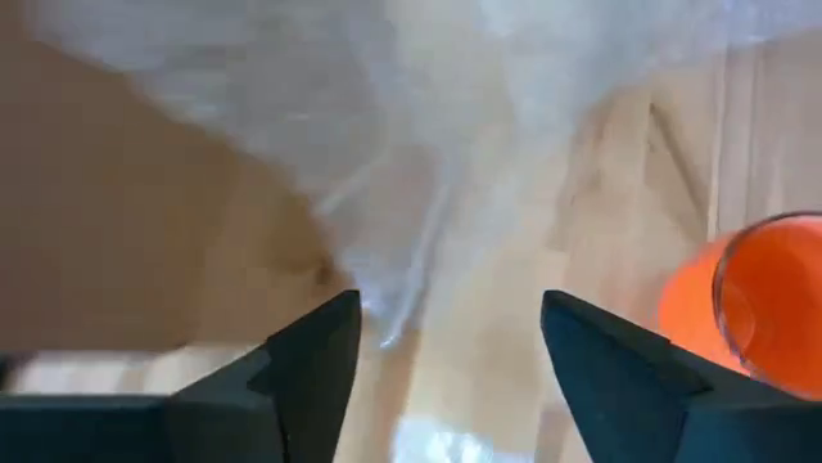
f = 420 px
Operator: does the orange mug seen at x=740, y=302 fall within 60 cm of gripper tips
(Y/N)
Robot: Y
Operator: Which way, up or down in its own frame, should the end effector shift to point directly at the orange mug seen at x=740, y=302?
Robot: down
